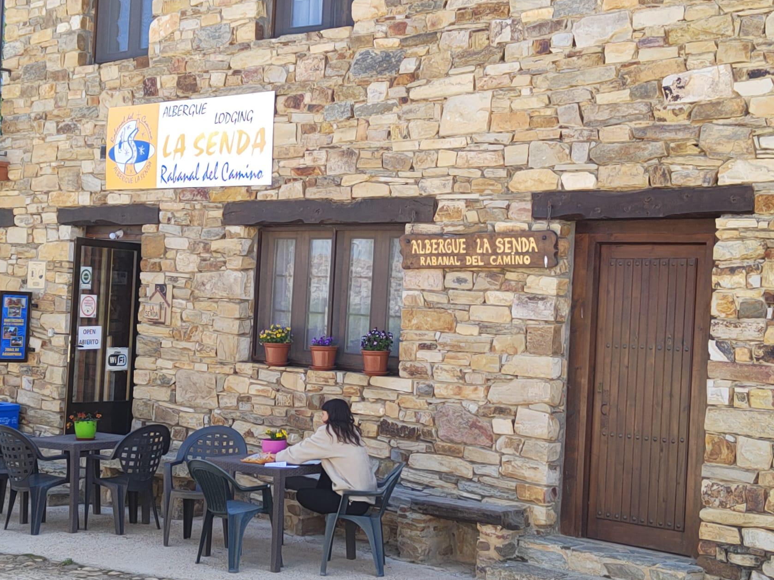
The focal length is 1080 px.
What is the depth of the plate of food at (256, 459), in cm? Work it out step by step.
Edge pixels: (241, 459), (275, 460)
Physical size ≈ 22.8 cm
Size in pixels = √((275 − 241)² + (460 − 459)²) = 34 px
Depth = focal length × physical size / size in pixels = 1080 × 22.8 / 34 = 724.2 cm
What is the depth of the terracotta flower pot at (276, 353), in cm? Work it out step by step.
Edge pixels: (262, 345), (290, 345)
Physical size ≈ 23.3 cm
Size in pixels = 290 − 262 = 28 px
Depth = focal length × physical size / size in pixels = 1080 × 23.3 / 28 = 898.7 cm
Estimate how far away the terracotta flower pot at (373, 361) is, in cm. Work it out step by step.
Edge pixels: (361, 352), (390, 352)
Physical size ≈ 22.0 cm
Size in pixels = 390 − 361 = 29 px
Depth = focal length × physical size / size in pixels = 1080 × 22.0 / 29 = 819.3 cm
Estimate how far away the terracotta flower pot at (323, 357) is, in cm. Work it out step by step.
Edge pixels: (309, 347), (337, 347)
Physical size ≈ 22.1 cm
Size in pixels = 337 − 309 = 28 px
Depth = focal length × physical size / size in pixels = 1080 × 22.1 / 28 = 852.4 cm
